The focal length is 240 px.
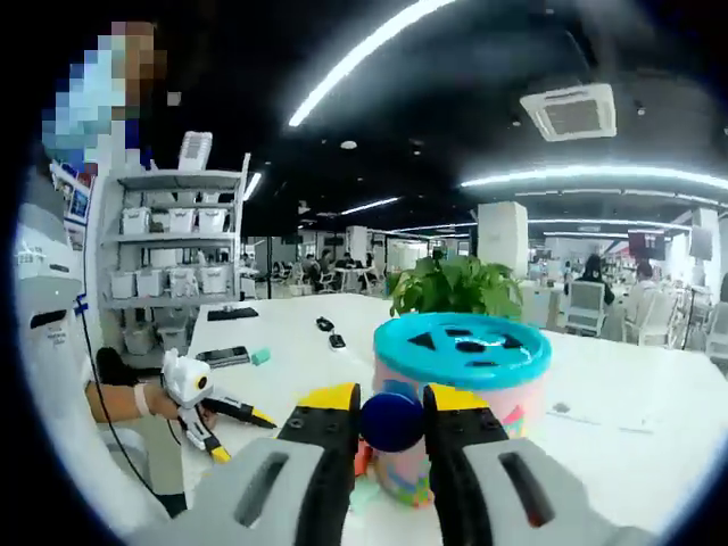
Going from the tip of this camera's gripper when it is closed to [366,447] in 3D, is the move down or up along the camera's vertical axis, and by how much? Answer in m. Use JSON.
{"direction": "down", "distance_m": 0.159}

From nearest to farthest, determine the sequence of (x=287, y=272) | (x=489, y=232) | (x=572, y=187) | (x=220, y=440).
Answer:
(x=220, y=440), (x=572, y=187), (x=489, y=232), (x=287, y=272)

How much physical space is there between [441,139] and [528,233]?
389.9 cm

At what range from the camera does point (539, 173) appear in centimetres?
301.1

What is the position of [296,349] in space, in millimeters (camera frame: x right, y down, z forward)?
(-267, 221, 679)

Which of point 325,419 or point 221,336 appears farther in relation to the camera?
point 221,336

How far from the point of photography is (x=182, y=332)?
158.7cm

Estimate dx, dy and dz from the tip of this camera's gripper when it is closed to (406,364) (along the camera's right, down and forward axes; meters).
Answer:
(0.007, 0.012, 0.051)

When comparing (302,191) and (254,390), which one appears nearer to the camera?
(254,390)

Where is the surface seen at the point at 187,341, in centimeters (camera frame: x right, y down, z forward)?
(-183.2, 59.7, 161.7)

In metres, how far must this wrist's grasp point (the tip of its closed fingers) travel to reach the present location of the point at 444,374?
0.050

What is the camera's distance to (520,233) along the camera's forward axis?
197.53 inches

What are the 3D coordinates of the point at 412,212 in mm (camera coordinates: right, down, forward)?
(725, -1626, 5719)

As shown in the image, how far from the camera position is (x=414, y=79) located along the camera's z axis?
165.4cm

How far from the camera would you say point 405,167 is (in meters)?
3.788

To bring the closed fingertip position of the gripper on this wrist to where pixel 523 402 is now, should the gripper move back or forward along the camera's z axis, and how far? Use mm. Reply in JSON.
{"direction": "forward", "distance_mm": 34}

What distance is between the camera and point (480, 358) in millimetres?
186

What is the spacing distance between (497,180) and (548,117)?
2225 millimetres

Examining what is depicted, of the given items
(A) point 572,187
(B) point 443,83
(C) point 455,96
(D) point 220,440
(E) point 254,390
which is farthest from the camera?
(A) point 572,187

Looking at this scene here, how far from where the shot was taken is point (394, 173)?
13.219ft

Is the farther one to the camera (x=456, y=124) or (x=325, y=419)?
(x=456, y=124)

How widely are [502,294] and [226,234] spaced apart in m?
2.077

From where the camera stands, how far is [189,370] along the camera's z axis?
0.237 meters

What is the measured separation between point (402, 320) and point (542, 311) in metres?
3.119

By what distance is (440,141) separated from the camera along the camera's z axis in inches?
111.92

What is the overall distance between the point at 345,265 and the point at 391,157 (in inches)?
124.40

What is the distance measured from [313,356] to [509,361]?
579 millimetres
